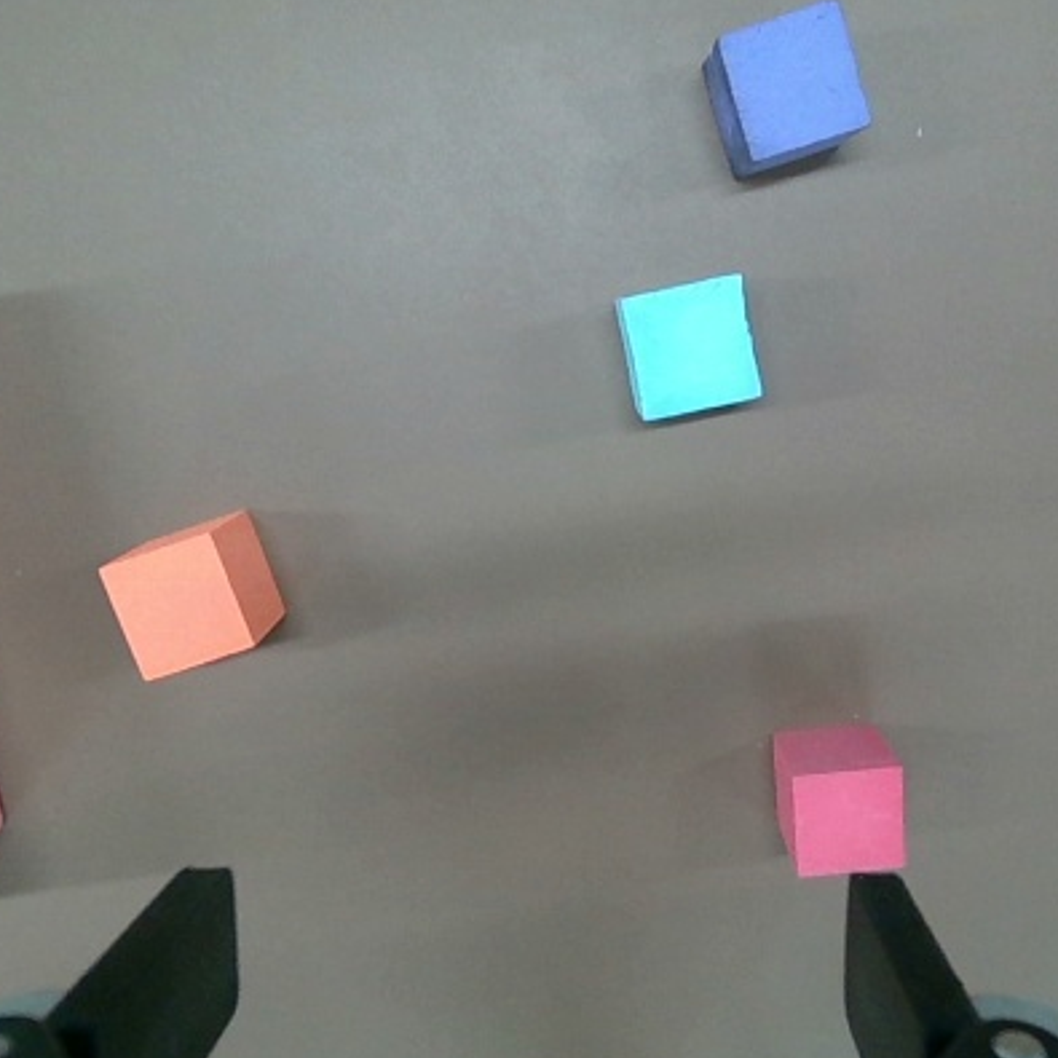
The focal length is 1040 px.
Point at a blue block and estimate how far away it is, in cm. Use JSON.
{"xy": [783, 89], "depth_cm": 47.5}
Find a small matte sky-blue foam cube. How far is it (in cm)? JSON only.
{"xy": [689, 333], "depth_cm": 49.8}
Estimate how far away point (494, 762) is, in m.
0.602
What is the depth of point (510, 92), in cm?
53.3
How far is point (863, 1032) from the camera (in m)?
0.138
